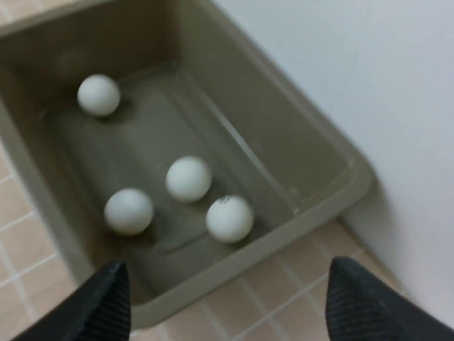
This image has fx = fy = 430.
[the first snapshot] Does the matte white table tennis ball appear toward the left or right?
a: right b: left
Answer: b
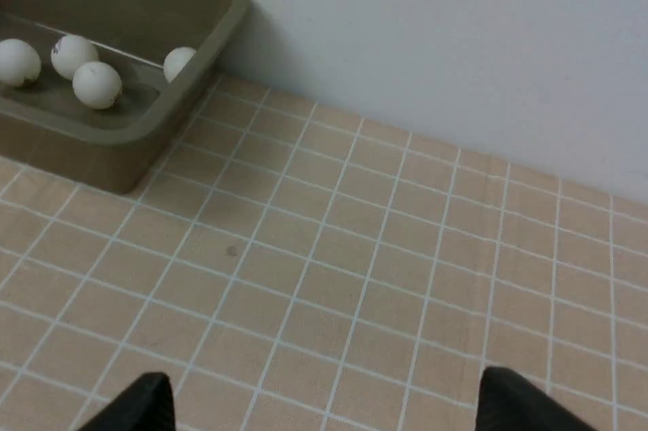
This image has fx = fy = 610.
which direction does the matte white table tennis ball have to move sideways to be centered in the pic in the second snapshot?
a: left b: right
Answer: b
